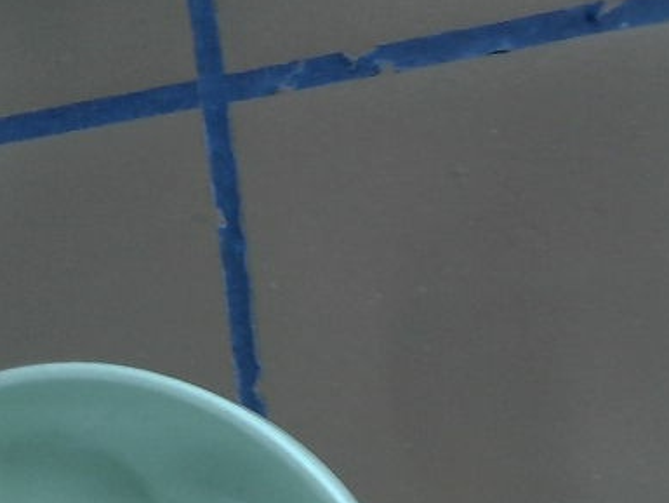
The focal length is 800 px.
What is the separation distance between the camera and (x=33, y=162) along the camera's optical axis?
0.299m

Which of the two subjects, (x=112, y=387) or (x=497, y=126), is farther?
(x=497, y=126)

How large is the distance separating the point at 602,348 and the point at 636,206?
46mm

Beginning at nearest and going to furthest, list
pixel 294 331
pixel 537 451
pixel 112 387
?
pixel 112 387, pixel 537 451, pixel 294 331

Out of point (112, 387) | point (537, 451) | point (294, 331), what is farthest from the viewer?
point (294, 331)

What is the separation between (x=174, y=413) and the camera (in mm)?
182

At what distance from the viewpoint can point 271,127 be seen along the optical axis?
27.9 centimetres

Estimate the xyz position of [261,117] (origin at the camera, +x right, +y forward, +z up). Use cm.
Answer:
(-2.5, 28.0, 4.6)

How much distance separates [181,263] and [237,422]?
0.112 metres

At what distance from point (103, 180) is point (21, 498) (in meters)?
0.133

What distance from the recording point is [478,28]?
26.5cm

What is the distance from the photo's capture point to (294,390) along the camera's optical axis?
0.891 ft

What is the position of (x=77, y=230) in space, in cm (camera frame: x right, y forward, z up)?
(-9.3, 29.3, 0.7)

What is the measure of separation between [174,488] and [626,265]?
0.499 ft

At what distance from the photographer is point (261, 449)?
184 mm

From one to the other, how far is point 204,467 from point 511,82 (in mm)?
156

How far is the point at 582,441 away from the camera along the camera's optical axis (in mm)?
249

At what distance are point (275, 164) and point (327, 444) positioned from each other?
0.097m

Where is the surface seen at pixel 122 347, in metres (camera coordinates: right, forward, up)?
(-0.075, 0.287, -0.034)

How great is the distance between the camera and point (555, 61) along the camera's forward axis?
0.259 m

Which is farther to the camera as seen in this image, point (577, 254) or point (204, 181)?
point (204, 181)

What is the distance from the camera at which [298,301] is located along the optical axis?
273 mm
